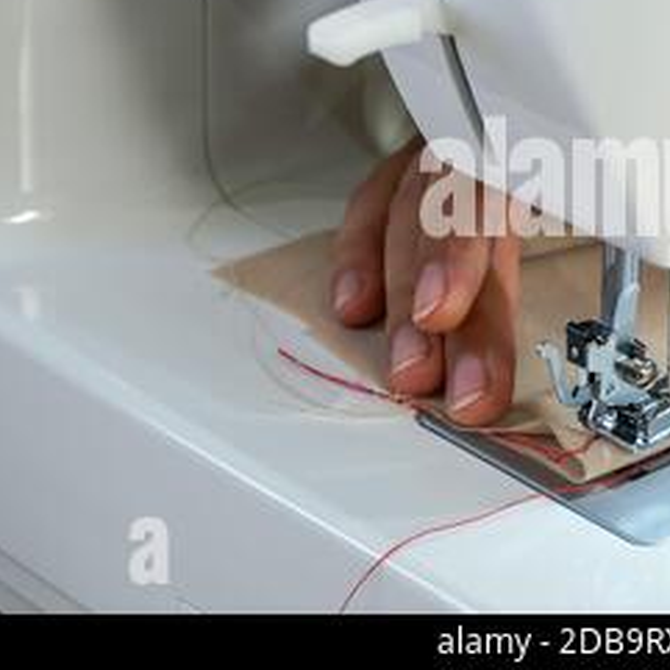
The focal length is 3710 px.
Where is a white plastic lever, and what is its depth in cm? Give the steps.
Pixel: (376, 26)
Edges: (309, 45), (443, 9)
Size in the image = sqrt((443 - 309)^2 + (45 - 9)^2) = 139 px
Physical size ≈ 2.6 cm
Distance from the camera = focal length * physical size / size in the image = 3710 * 2.6 / 139 = 69.4 cm
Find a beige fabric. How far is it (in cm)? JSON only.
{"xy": [574, 290], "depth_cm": 81.5}
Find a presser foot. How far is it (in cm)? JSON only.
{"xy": [635, 387], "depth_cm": 75.0}
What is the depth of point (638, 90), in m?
0.678
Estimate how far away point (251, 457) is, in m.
0.744
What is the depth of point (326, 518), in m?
0.723
